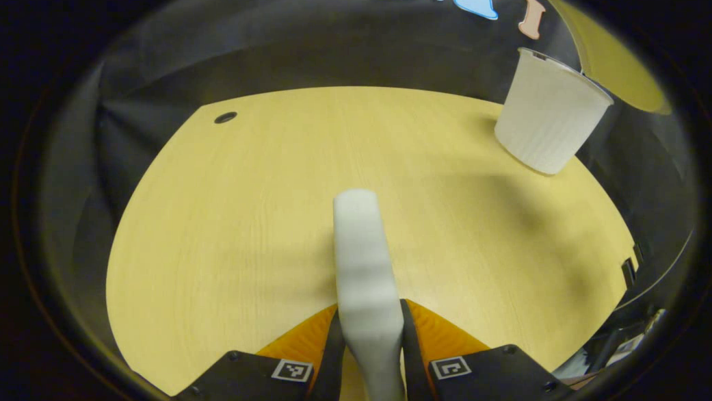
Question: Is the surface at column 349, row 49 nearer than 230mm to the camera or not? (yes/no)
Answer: no

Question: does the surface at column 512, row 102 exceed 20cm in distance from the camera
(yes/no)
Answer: yes

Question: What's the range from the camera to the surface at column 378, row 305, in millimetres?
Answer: 112

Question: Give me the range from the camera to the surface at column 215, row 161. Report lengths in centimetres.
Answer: 31.7

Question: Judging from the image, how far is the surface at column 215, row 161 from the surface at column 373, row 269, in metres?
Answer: 0.342

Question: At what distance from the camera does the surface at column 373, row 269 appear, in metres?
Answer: 0.128

